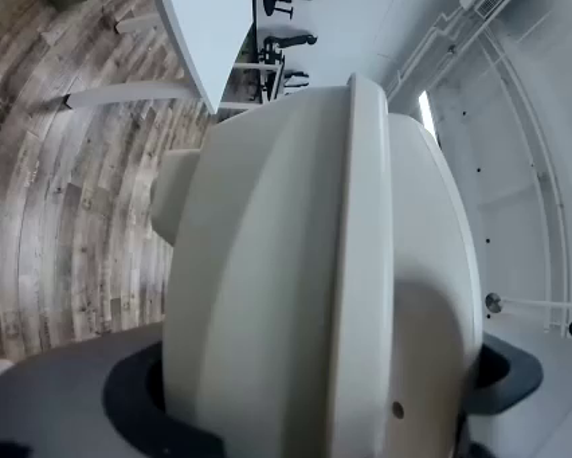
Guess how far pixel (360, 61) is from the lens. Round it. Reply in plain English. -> Relative to the camera, pixel (360, 61) sits at a depth of 304 centimeters.
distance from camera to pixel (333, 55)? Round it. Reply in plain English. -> Pixel (333, 55) sits 308 centimeters from the camera.
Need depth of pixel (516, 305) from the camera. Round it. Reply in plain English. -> The camera is separated from pixel (516, 305) by 132 centimeters.
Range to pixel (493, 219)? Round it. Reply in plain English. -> The z-distance from the camera to pixel (493, 219) is 178 centimeters.
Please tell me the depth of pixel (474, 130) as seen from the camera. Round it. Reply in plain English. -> In this image, the depth of pixel (474, 130) is roughly 207 centimeters.
